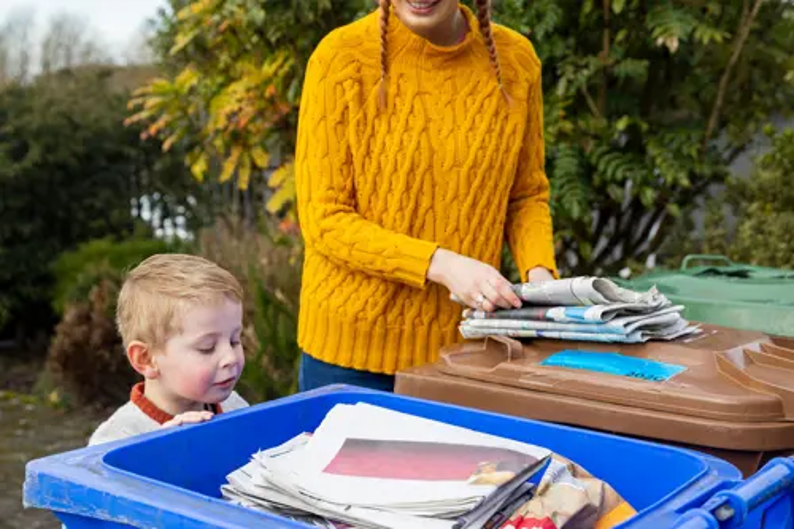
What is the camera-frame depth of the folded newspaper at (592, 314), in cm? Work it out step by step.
Opposite edges: (460, 321), (698, 329)
Real size across the line of sight ≈ 33.2 cm
Apparent size = √((698 − 460)² + (329 − 321)²) = 238 px
Focal length ≈ 1660 px
Distance from the camera = focal length × real size ÷ apparent size = 1660 × 33.2 ÷ 238 = 231.6 cm
